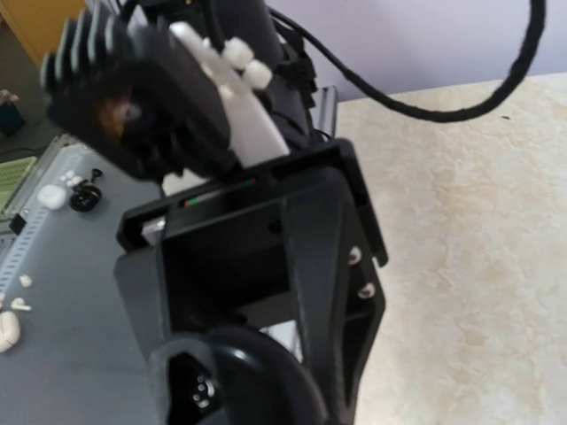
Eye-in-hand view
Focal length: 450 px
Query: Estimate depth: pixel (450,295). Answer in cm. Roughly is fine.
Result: 40
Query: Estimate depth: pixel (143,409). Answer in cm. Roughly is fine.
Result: 41
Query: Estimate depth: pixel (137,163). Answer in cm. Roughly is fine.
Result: 13
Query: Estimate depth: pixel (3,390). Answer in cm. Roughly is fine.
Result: 47
